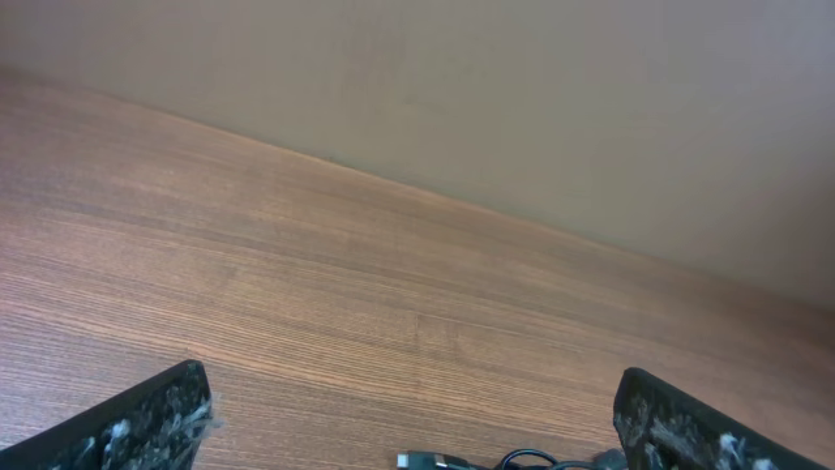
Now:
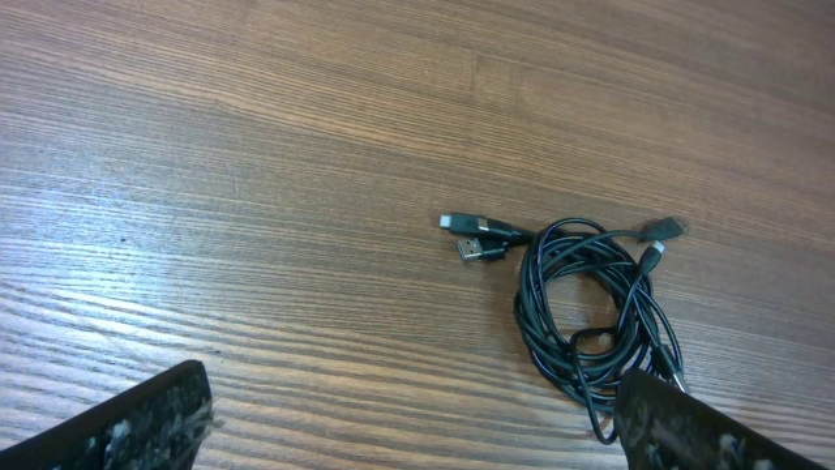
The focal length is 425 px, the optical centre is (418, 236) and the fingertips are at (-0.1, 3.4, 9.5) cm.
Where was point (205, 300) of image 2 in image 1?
out of view
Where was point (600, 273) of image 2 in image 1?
out of view
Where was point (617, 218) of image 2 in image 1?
[566, 453]
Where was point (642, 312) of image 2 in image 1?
out of view
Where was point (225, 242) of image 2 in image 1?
out of view
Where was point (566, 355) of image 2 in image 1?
out of view
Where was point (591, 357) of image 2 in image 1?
out of view
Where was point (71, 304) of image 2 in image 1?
out of view
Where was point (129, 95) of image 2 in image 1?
[102, 345]
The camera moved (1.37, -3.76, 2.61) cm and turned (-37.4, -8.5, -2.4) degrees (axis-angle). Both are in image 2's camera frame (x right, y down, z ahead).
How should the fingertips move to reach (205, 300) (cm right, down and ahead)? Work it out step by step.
Match in image 1: out of view, so can't triangulate
Depth by eye ≈ 21.8 cm
Right of the camera = (x − centre x) × depth / focal length = (205 − 418) × 21.8 / 425 = -10.9 cm
Down from the camera = (y − centre y) × depth / focal length = (300 − 236) × 21.8 / 425 = 3.3 cm
Offset = (right, down, depth) − fingertips = (-10.9, 3.3, 21.8) − (-0.1, 3.4, 9.5) = (-10.8, -0.1, 12.3) cm
Is that point where the fingertips would close? no
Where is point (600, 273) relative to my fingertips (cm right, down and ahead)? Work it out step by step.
Match in image 1: out of view, so can't triangulate
Depth by eye ≈ 26.9 cm
Right of the camera = (x − centre x) × depth / focal length = (600 − 418) × 26.9 / 425 = 11.5 cm
Down from the camera = (y − centre y) × depth / focal length = (273 − 236) × 26.9 / 425 = 2.3 cm
Offset = (right, down, depth) − fingertips = (11.5, 2.3, 26.9) − (-0.1, 3.4, 9.5) = (11.6, -1.1, 17.4) cm
Is that point where the fingertips would close? no
